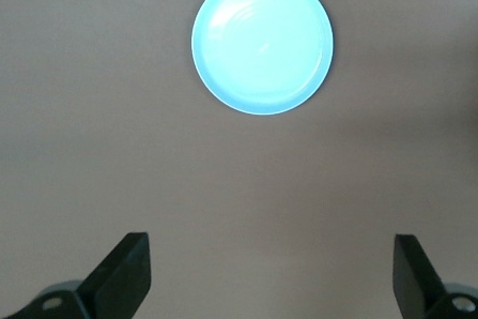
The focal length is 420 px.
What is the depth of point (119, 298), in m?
0.126
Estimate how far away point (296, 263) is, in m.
0.617
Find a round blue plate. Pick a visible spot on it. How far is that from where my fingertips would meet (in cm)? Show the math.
Where the fingertips would meet: at (271, 257), depth ≈ 16.4 cm
Round blue plate: at (262, 32), depth ≈ 55.2 cm
Forward = object depth − fingertip depth = 55.2 − 16.4 = 38.8 cm
Right of the fingertips ≈ -3.6 cm
Down from the fingertips ≈ -15.3 cm
Total distance = √(forward² + right² + down²) = √(38.8² + (-3.6)² + (-15.3)²) = 41.9 cm
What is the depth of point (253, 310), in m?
0.631
